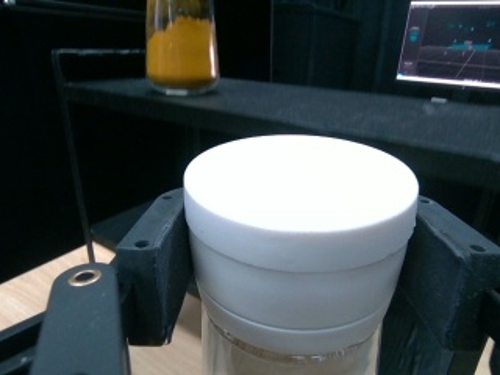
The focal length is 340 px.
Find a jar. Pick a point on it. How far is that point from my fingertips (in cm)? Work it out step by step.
Where the fingertips would meet: at (287, 207), depth ≈ 11.2 cm
Jar: at (182, 44), depth ≈ 26.3 cm
Forward = object depth − fingertip depth = 26.3 − 11.2 = 15.1 cm
Right of the fingertips ≈ -7.0 cm
Down from the fingertips ≈ -11.8 cm
Straight-line distance = √(forward² + right² + down²) = √(15.1² + (-7.0)² + (-11.8)²) = 20.4 cm
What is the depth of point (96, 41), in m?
1.039
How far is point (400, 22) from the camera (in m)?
1.806
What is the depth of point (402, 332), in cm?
23.8
